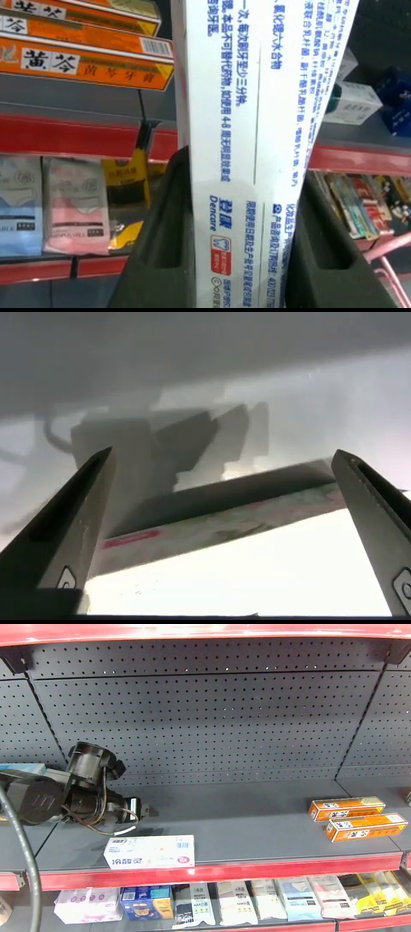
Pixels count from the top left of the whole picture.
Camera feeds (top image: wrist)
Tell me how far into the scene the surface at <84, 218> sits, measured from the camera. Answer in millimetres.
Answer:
Around 689 millimetres.
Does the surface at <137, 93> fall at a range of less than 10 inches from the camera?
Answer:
no
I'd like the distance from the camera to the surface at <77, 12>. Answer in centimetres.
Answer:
39.0 centimetres.
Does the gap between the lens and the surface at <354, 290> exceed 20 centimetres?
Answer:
no
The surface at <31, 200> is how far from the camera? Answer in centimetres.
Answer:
Close to 66.1 centimetres.
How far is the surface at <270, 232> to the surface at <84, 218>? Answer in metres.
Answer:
Just about 0.664 metres.
